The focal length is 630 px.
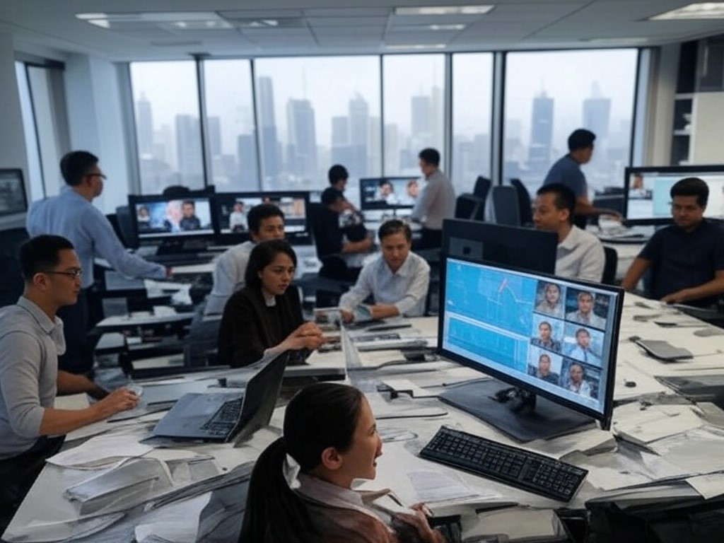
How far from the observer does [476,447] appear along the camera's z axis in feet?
5.55

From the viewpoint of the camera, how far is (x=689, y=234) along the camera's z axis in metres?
3.43

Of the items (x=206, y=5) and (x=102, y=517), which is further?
(x=206, y=5)

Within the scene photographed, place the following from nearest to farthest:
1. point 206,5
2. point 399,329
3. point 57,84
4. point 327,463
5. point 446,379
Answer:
point 327,463 → point 446,379 → point 399,329 → point 206,5 → point 57,84

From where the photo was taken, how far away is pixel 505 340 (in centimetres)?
194

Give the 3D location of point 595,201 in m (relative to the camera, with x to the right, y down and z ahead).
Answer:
(2.46, -0.73, 6.62)

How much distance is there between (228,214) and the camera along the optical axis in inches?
205

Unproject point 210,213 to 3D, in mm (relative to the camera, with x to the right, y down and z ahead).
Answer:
(-1243, -472, 5156)

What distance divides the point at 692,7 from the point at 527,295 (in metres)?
4.35

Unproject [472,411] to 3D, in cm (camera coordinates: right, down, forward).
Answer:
(34, 43, 196)

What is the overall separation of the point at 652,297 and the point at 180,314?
2.89 m

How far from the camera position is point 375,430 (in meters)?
1.38

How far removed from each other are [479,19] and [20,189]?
158 inches

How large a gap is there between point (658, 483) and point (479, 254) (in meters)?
1.14

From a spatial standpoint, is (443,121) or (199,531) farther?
(443,121)

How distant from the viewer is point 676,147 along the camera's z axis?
7867mm

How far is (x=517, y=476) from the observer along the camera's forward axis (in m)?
1.57

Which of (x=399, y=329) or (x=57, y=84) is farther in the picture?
(x=57, y=84)

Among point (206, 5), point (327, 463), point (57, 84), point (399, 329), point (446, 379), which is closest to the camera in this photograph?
point (327, 463)

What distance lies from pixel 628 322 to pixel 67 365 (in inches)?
127

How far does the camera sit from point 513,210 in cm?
638

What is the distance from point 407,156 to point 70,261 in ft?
21.5

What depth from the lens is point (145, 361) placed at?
140 inches
